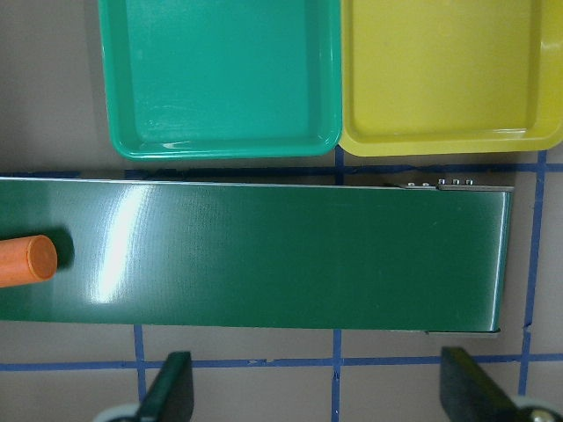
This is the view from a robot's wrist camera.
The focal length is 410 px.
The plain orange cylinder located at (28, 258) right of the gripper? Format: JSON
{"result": false}

